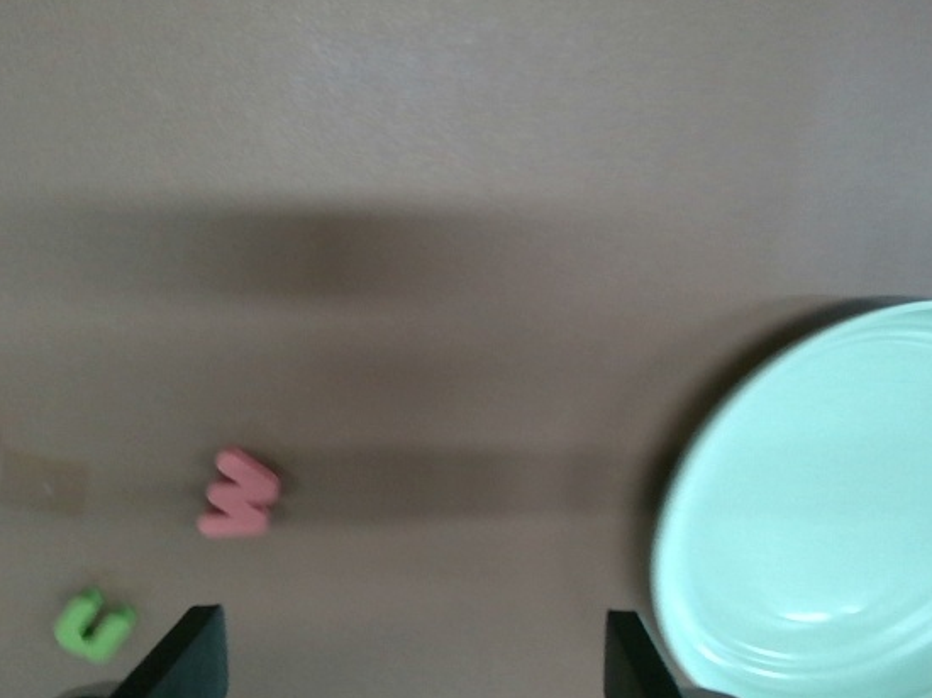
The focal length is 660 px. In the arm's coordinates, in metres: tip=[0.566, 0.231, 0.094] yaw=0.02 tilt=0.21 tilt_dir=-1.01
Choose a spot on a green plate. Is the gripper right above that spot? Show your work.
Green plate: pixel (827, 551)
Spot straight below the gripper: (407, 463)
Error right in the image ≈ 0.184 m
Error up in the image ≈ -0.053 m
Image right, in the arm's axes = (cos(yaw), sin(yaw)) = (cos(0.02), sin(0.02)) = (1.000, 0.020)
Image up, in the arm's axes = (-sin(yaw), cos(yaw)) = (-0.020, 1.000)
Move = error right · image right + error up · image up = 0.184 · (1.000, 0.020) + (-0.053) · (-0.020, 1.000) = (0.185, -0.049) m
Target = tip + move = (0.566, 0.231) + (0.185, -0.049) = (0.751, 0.182) m
Distance to move = √(0.185² + (-0.049)²) = 0.191 m
Lined up (within 0.02 m)? 0.191 ≥ 0.02, so no
